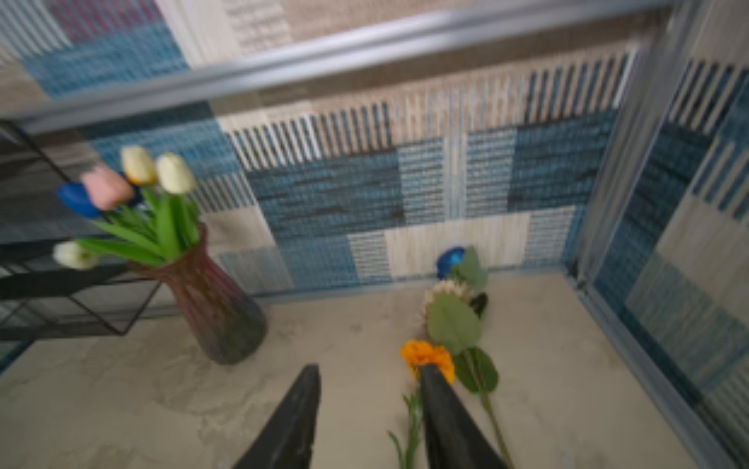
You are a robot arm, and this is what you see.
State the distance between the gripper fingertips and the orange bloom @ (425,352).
approximately 0.282 meters

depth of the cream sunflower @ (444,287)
approximately 0.392 meters

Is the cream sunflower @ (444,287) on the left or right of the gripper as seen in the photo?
right

